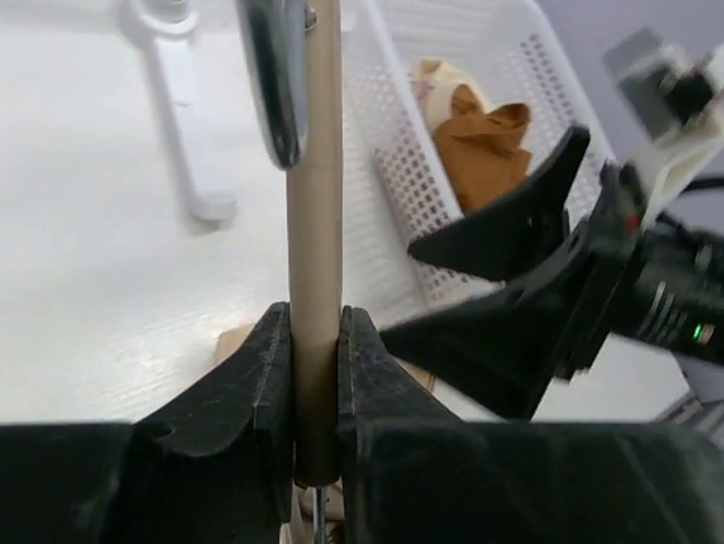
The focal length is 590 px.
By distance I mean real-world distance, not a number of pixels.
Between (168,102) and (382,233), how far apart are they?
21.4cm

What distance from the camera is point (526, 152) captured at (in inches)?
22.15

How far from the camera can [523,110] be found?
0.521m

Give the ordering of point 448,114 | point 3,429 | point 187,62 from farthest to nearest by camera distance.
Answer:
point 448,114 > point 187,62 > point 3,429

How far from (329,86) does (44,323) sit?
0.321 metres

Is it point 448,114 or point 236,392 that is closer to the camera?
point 236,392

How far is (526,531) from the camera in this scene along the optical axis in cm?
3.1

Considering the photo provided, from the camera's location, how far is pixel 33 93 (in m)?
0.400

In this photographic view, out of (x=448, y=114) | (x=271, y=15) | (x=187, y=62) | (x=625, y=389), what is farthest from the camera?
(x=625, y=389)

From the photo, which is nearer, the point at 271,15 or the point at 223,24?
the point at 271,15

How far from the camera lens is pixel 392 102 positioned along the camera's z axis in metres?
0.490

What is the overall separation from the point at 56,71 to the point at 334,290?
39.9cm

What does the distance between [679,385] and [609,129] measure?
13.32 inches

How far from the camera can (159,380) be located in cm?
38.4

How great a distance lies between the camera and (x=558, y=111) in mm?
628

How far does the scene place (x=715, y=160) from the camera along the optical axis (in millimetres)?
702

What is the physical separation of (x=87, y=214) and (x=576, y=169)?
312mm

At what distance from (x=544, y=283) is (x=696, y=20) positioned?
62.9cm

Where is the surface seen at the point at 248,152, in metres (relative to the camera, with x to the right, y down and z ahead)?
(-0.095, -0.100, 0.485)

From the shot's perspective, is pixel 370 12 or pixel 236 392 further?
pixel 370 12

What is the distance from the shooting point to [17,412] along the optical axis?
1.092 feet

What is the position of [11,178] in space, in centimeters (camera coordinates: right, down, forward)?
(-23.0, -6.2, 37.3)

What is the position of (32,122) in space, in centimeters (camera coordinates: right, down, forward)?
(-22.8, -10.3, 39.3)
